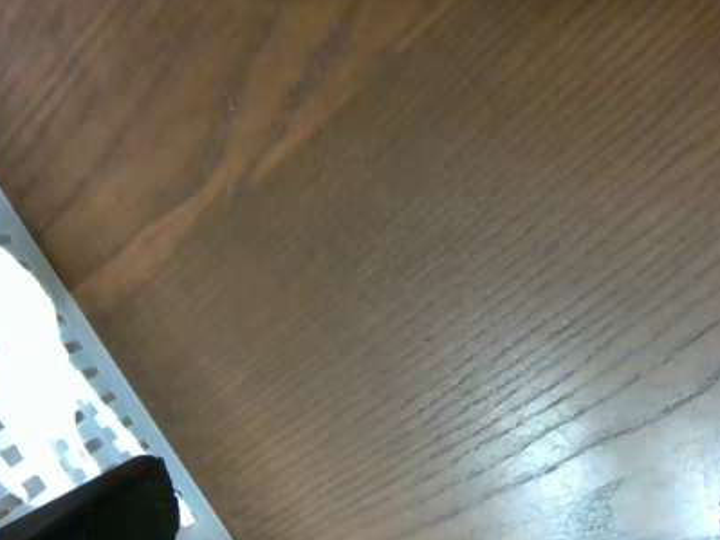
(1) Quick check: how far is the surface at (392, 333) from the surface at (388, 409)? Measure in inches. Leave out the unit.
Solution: 1.3
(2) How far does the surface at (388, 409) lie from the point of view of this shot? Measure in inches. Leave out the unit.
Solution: 9.6
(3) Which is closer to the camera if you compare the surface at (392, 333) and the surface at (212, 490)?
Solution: surface at (392, 333)
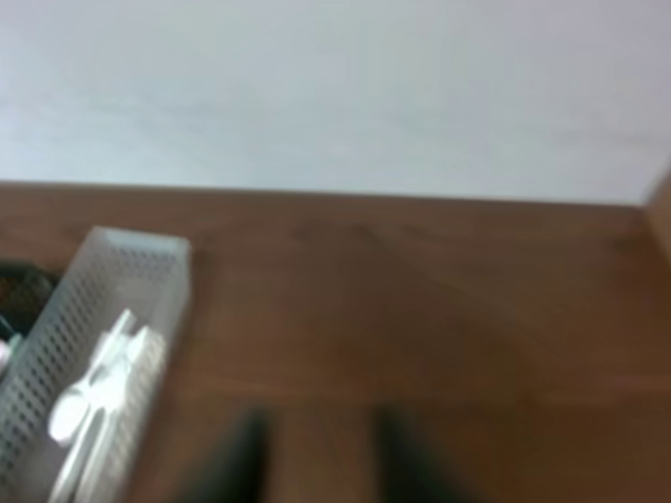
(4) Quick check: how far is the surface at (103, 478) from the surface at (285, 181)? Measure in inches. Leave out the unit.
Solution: 19.4
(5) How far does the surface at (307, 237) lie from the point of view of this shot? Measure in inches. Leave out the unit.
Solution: 29.4
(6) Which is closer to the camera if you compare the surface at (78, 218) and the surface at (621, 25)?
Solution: surface at (621, 25)
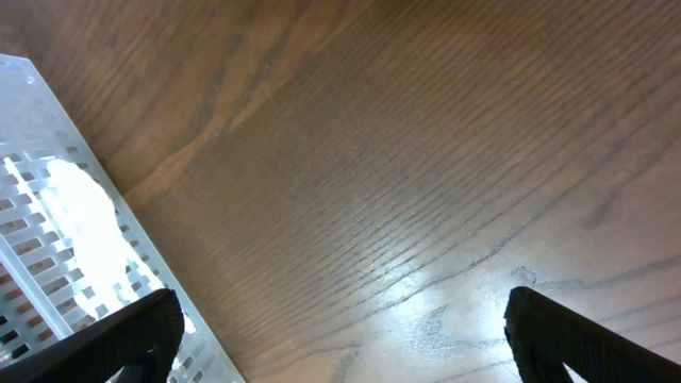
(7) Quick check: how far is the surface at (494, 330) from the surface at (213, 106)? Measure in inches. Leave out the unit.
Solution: 9.4
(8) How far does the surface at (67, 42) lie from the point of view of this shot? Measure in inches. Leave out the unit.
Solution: 9.5
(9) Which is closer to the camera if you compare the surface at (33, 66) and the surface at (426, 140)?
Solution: surface at (426, 140)
